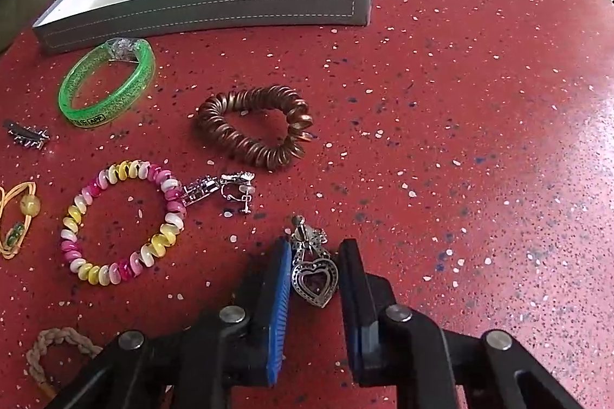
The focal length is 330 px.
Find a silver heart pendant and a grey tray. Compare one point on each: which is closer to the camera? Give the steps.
Silver heart pendant: at (315, 277), depth ≈ 12.2 cm
Grey tray: at (212, 11), depth ≈ 19.9 cm
Comparison: 12.2 < 19.9
Closer: silver heart pendant
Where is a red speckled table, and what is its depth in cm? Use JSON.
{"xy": [510, 122], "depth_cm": 16.1}
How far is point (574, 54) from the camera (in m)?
0.19
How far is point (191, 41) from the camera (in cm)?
20.9
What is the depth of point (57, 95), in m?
0.20
